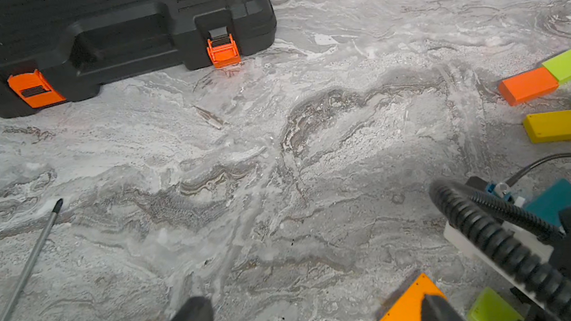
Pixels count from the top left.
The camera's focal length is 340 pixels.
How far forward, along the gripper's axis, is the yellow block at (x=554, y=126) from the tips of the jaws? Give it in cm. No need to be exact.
27 cm.
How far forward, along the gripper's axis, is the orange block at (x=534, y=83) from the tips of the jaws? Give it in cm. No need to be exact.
33 cm.
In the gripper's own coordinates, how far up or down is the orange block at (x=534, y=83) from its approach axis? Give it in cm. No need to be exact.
6 cm down.
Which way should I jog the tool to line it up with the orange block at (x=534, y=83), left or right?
Right.
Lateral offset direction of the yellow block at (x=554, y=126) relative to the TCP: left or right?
Right.
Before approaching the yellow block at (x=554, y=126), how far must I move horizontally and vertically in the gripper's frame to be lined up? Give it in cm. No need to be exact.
26 cm right and 9 cm down.
